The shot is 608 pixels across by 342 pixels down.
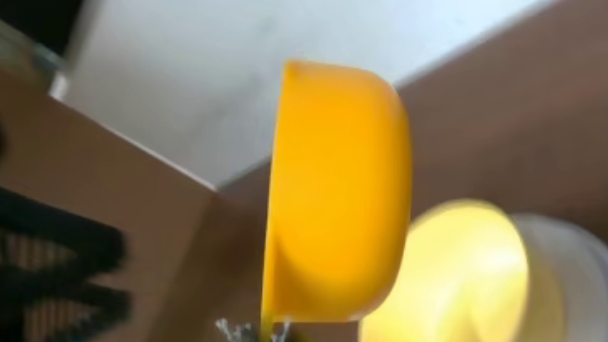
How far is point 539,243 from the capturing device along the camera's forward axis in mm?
322

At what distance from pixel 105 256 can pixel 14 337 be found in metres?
0.109

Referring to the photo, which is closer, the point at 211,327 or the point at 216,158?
the point at 211,327

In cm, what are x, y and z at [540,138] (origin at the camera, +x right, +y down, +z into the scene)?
(18.4, -2.6, 43.0)

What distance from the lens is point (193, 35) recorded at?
0.731m

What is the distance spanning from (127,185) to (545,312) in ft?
2.954

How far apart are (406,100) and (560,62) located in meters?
0.212

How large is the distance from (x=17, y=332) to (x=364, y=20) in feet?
1.559

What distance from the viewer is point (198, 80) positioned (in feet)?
2.685

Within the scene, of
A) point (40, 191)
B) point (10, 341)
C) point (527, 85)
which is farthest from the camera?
point (40, 191)

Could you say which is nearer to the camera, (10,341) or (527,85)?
(10,341)

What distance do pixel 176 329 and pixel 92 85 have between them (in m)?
0.448

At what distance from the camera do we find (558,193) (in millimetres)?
385

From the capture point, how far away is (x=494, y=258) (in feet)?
1.075

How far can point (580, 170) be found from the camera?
0.382m

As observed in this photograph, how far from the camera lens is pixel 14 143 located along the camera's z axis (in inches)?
37.49

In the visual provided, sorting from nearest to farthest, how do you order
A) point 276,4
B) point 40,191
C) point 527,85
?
point 527,85
point 276,4
point 40,191

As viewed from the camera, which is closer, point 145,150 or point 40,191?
point 40,191

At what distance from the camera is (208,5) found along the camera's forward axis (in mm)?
671

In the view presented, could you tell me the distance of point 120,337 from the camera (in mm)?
944

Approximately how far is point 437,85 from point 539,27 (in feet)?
0.417

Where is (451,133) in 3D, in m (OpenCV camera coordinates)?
(0.143, -0.037, 0.536)

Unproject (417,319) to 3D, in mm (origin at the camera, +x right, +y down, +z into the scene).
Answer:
(72, 95, 351)
